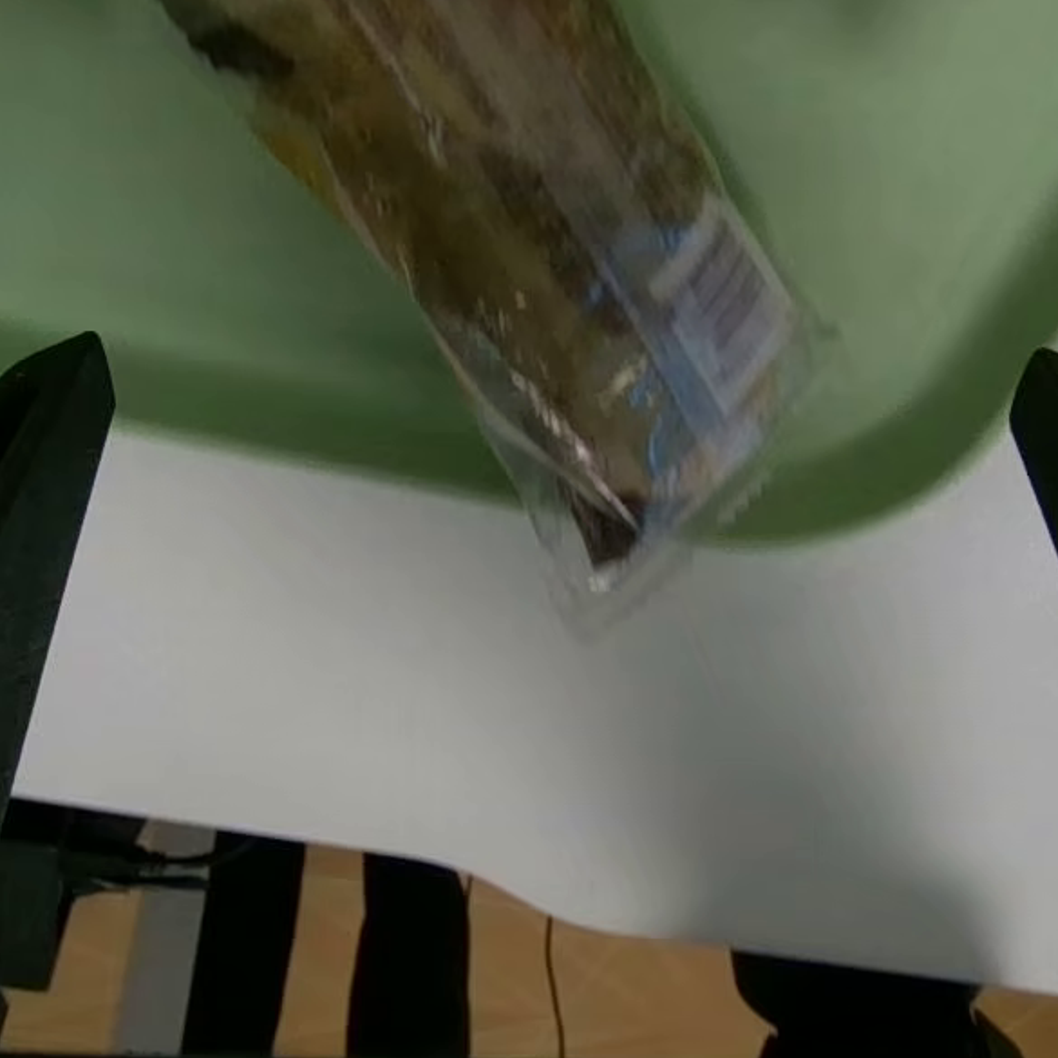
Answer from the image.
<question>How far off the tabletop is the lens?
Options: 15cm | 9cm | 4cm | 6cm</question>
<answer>15cm</answer>
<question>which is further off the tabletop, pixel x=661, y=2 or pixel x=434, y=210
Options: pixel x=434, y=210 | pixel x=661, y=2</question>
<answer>pixel x=434, y=210</answer>
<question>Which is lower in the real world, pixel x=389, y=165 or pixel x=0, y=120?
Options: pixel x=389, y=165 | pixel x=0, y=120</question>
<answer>pixel x=0, y=120</answer>
